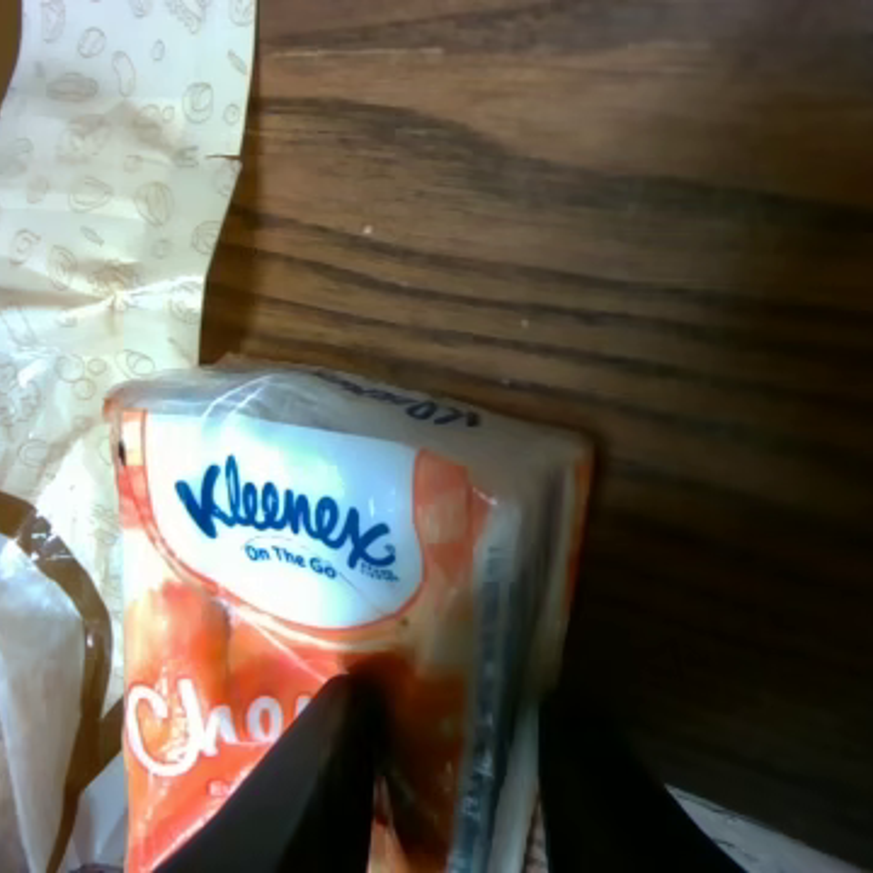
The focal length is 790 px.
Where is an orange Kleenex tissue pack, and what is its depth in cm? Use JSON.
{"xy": [352, 510], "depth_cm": 7.8}
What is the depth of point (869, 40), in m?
0.068
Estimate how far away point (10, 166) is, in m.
0.108
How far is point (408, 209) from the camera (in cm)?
9.3
